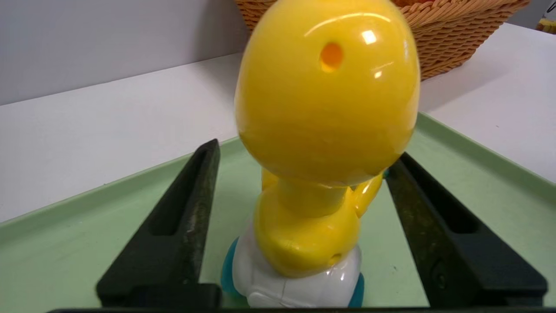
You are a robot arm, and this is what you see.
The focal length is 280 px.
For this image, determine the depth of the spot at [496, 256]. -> 0.069 meters
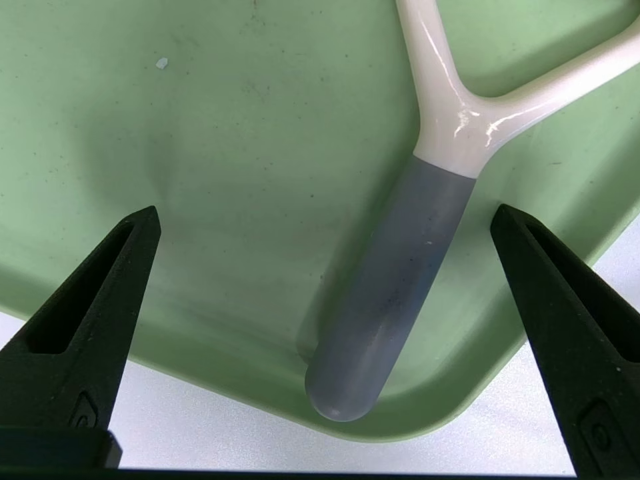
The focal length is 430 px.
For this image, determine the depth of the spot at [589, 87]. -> 0.098 meters
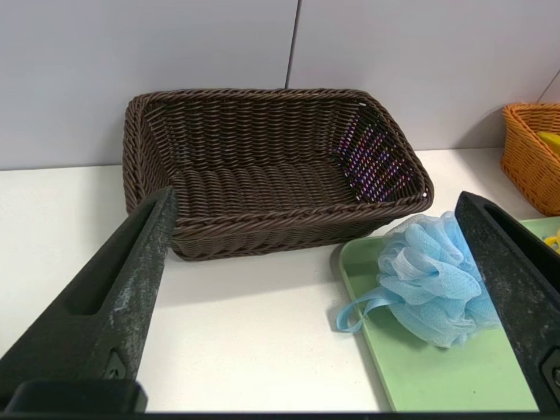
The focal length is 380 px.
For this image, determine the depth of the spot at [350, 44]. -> 0.429 meters
